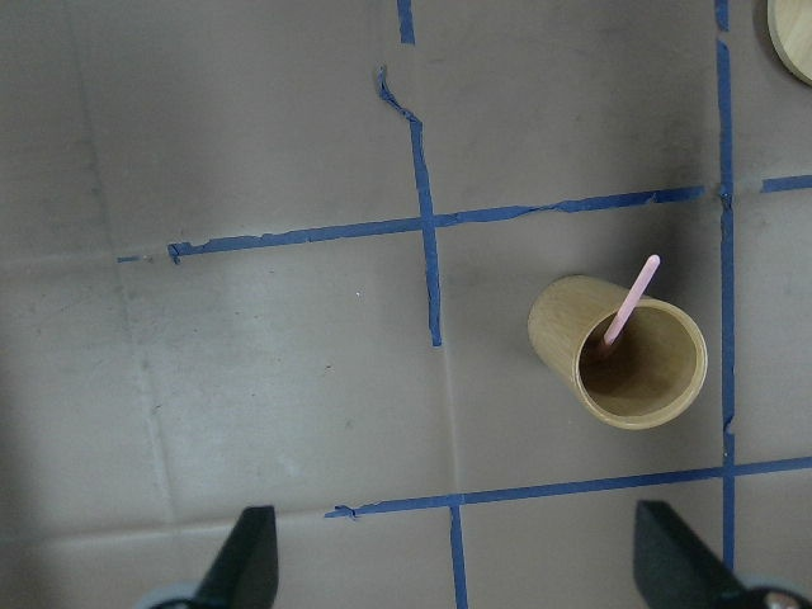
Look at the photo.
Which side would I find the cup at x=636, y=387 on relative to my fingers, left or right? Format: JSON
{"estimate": "right"}
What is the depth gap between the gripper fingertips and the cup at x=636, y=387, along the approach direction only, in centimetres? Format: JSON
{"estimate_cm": 24.8}
